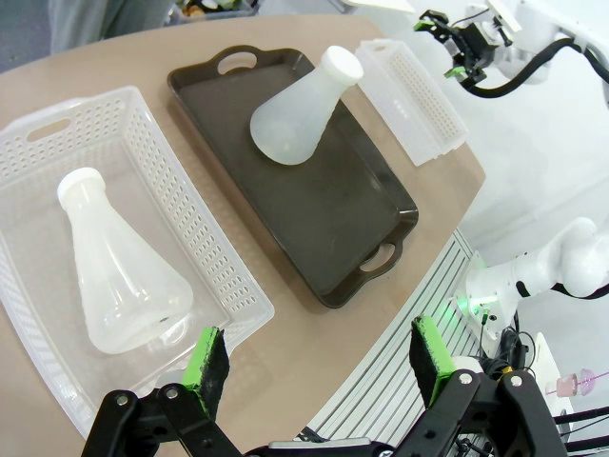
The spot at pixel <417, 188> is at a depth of 66.0 cm.
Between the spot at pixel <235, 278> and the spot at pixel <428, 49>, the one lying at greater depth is the spot at pixel <428, 49>.
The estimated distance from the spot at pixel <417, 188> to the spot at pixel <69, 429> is 67.9 cm.
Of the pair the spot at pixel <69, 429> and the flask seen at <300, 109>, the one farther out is the flask seen at <300, 109>.
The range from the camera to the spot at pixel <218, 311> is 36.9 cm.
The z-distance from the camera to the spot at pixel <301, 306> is 42.8 cm.
